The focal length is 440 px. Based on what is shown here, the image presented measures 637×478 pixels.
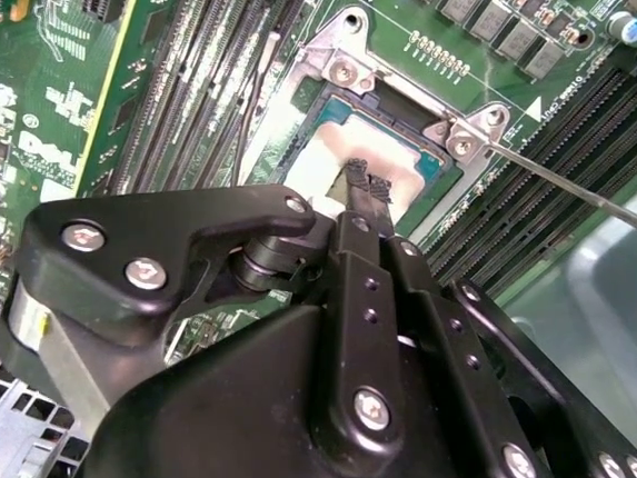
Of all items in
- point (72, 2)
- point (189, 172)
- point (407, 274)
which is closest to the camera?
point (407, 274)

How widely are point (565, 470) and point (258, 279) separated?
0.245ft

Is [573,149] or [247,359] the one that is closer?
[247,359]

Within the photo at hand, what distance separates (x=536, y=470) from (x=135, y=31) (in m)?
0.13

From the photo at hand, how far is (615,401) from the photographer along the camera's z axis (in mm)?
135

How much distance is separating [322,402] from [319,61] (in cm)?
10.8

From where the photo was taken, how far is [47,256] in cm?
6.5

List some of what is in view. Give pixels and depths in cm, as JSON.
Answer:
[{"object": "locking lever", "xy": [568, 185], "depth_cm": 10.8}]

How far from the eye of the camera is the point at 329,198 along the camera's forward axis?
0.15 m

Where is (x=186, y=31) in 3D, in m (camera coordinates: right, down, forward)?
(-0.041, -0.064, 0.133)

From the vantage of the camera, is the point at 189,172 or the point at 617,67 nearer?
the point at 617,67

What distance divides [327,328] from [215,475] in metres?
0.03

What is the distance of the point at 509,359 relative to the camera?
0.337 feet

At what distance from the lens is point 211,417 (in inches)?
2.28

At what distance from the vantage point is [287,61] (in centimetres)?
13.8

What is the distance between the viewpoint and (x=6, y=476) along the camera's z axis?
0.716 feet

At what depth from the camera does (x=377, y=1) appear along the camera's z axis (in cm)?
12.7

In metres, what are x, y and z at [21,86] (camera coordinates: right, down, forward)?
(-0.103, -0.053, 0.150)
